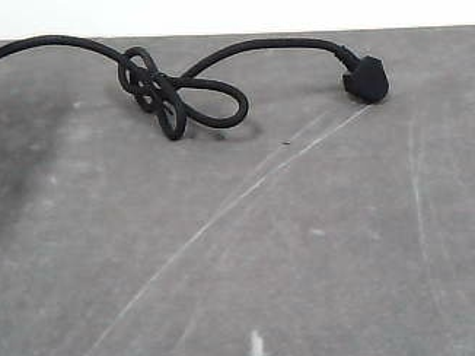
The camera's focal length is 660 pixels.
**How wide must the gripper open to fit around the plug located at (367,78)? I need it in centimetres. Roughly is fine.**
3 cm.

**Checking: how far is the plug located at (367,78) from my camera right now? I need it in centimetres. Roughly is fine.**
54 cm.

